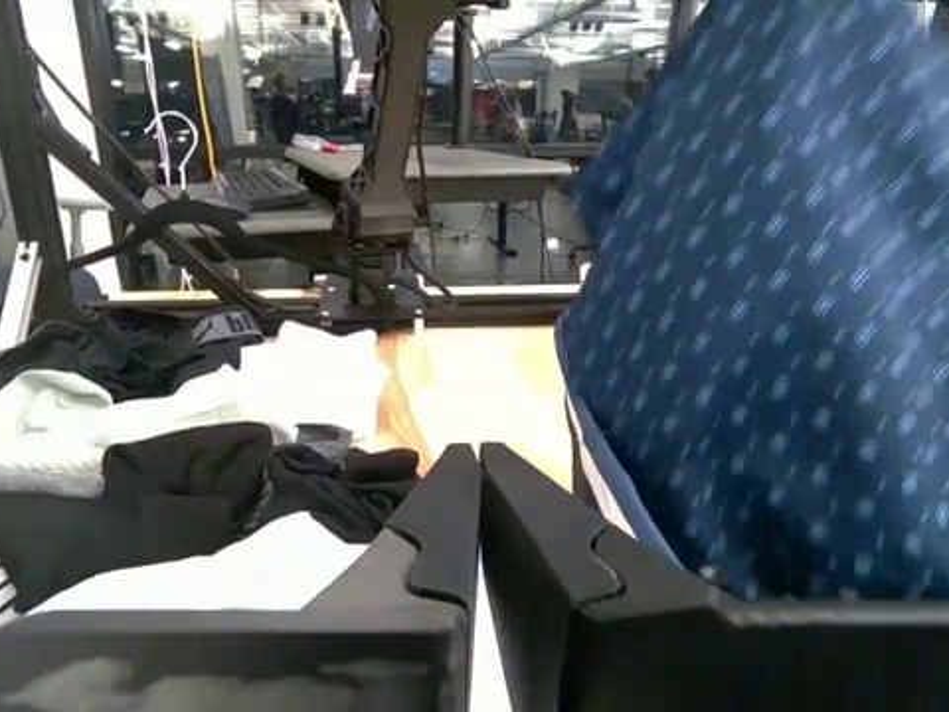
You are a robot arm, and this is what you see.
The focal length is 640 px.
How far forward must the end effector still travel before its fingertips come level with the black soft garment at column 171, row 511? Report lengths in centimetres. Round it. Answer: 20
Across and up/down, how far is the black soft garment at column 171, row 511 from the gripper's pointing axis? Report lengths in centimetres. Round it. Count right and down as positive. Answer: [-15, 15]
